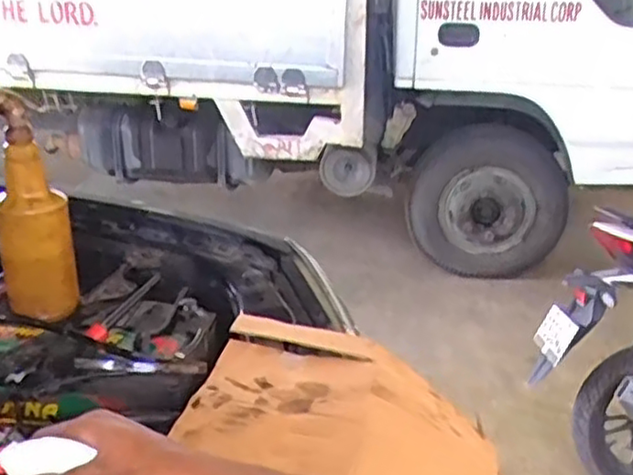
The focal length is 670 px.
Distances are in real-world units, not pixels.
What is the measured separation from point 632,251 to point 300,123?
1.524 m

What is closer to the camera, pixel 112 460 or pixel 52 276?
pixel 112 460

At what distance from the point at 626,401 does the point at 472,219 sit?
1204 mm

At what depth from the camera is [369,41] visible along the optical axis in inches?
106.37

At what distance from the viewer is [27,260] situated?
87.4 centimetres

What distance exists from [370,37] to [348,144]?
467mm

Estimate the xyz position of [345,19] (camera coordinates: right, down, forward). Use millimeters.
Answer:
(115, -851, 2631)

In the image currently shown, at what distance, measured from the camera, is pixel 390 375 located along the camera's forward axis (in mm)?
880

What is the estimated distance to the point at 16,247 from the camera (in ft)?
2.828

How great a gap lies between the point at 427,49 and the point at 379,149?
0.463m

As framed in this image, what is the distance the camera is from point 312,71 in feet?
9.177

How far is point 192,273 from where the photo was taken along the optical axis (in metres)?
1.123

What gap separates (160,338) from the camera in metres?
0.868

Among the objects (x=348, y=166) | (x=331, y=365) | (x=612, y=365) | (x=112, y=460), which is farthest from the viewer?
(x=348, y=166)

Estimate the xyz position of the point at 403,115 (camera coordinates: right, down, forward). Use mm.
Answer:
(364, -512, 2799)

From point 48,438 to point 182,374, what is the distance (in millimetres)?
375

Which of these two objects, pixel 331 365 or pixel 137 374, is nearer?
pixel 137 374

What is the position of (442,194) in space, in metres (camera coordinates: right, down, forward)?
(0.526, -0.179, 2.795)

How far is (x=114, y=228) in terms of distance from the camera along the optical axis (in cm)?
113.7

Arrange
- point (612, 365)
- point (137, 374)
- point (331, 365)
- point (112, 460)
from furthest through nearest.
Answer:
point (612, 365) → point (331, 365) → point (137, 374) → point (112, 460)

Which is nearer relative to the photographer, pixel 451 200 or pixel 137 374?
pixel 137 374

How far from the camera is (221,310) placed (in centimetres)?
115.2

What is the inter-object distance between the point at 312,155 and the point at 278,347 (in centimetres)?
212.1
